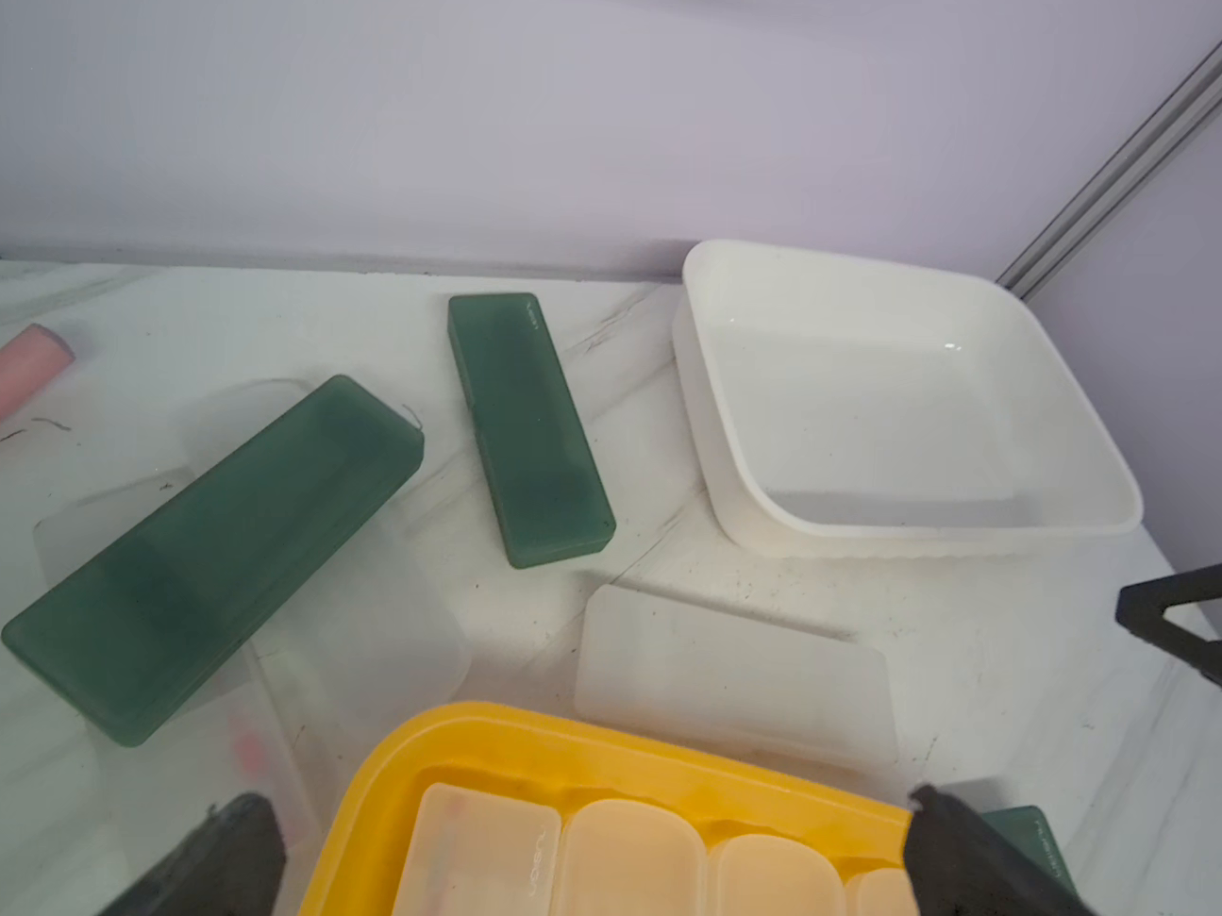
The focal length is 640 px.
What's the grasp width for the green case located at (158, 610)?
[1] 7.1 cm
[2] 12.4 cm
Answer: 1
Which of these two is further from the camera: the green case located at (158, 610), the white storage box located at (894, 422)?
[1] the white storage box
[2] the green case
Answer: 1
